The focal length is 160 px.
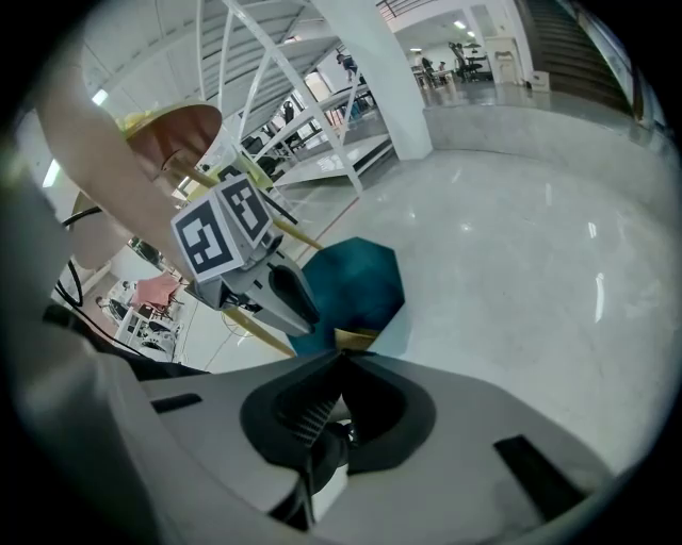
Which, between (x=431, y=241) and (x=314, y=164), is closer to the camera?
(x=431, y=241)

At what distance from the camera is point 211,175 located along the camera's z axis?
105.5 centimetres

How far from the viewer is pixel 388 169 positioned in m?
1.091

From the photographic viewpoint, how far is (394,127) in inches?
35.11

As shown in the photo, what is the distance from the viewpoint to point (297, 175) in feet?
5.802

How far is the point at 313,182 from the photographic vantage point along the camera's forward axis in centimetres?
180.3

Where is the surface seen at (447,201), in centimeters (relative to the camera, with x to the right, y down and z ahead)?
(49.5, -31.2, 64.3)

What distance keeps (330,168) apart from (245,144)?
261.8cm

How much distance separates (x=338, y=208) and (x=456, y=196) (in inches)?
29.40

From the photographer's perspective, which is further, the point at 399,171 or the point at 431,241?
the point at 399,171

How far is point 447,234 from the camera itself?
1.823 ft

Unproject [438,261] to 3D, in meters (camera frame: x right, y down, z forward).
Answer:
(0.343, -0.024, 0.516)

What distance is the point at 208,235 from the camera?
10.4cm

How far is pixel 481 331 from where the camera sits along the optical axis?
33.2 centimetres

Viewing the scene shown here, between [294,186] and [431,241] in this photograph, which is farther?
[294,186]

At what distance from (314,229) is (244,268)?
0.993 meters

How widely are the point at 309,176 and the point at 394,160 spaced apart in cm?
78.6

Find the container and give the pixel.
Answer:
(355,337)

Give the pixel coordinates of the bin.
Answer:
(357, 279)
